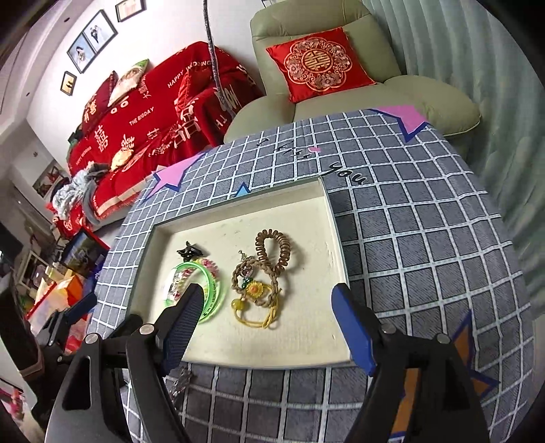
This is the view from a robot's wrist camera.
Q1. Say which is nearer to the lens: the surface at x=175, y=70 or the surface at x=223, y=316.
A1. the surface at x=223, y=316

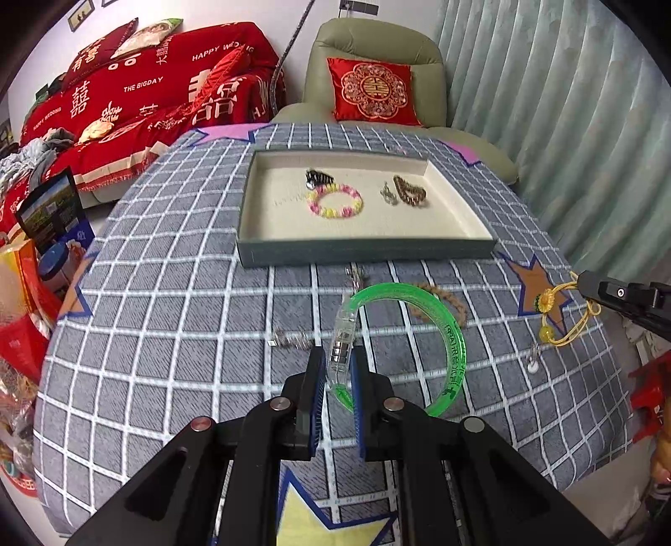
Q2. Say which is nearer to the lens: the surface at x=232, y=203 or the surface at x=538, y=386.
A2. the surface at x=538, y=386

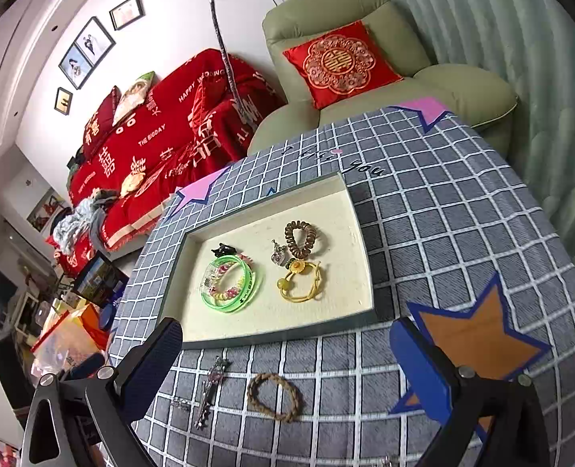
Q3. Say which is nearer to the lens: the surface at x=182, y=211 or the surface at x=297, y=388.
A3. the surface at x=297, y=388

